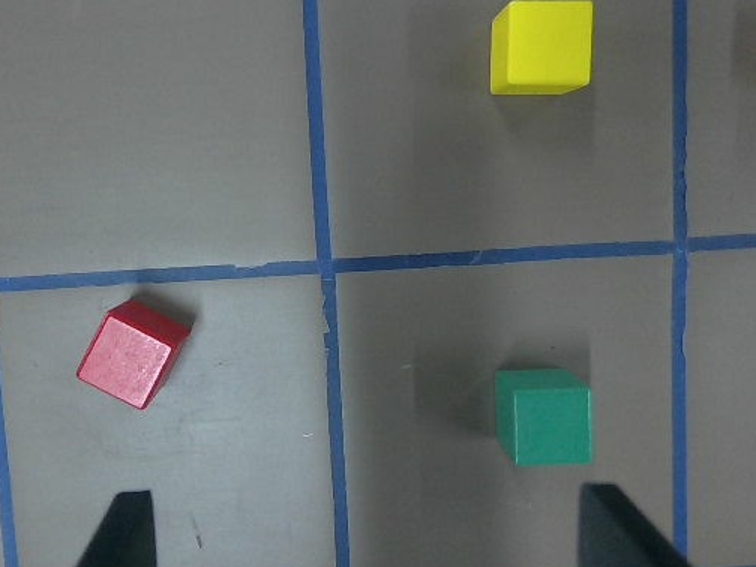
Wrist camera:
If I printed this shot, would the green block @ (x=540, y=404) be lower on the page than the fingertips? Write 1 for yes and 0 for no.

0

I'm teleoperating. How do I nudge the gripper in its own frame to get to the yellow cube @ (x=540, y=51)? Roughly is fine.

13 centimeters right; 15 centimeters up; 28 centimeters forward

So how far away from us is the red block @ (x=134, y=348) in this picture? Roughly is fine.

44 centimeters

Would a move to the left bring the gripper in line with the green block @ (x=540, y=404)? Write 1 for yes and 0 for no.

0

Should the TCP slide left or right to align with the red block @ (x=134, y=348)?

left

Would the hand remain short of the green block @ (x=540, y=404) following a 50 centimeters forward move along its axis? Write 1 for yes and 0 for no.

0

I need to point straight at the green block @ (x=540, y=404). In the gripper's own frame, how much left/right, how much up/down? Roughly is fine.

13 centimeters right; 7 centimeters down

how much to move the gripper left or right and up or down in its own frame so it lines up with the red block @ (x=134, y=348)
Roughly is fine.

12 centimeters left; 3 centimeters down

